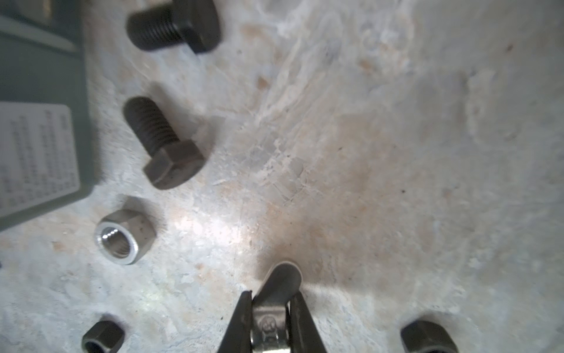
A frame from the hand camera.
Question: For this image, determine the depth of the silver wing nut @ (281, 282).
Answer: 8.9cm

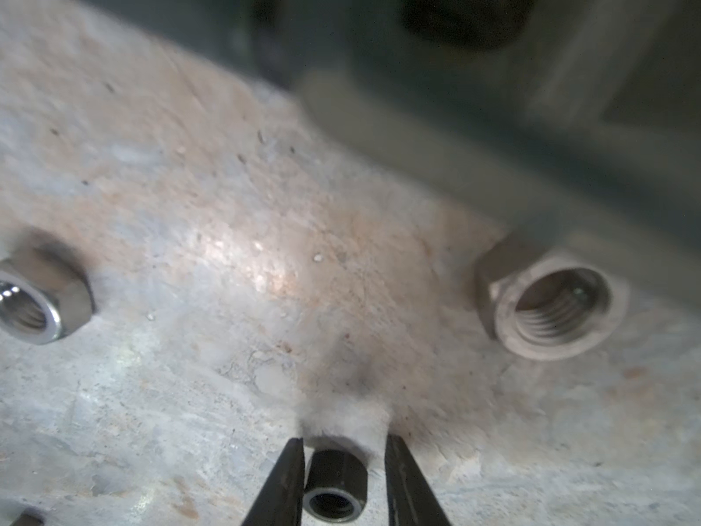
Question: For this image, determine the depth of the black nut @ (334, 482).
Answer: 8.9cm

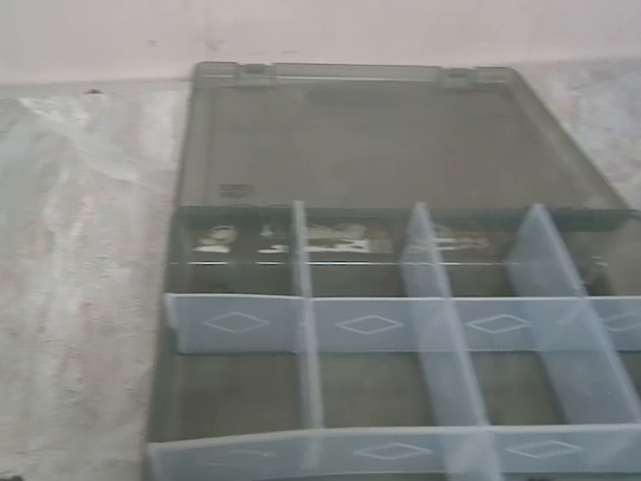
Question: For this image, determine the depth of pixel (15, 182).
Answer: 36.7cm

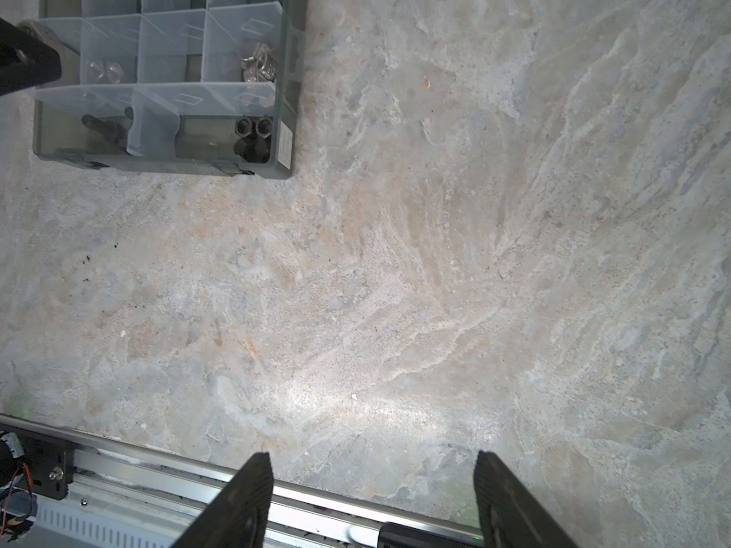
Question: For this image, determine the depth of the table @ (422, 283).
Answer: 30.6cm

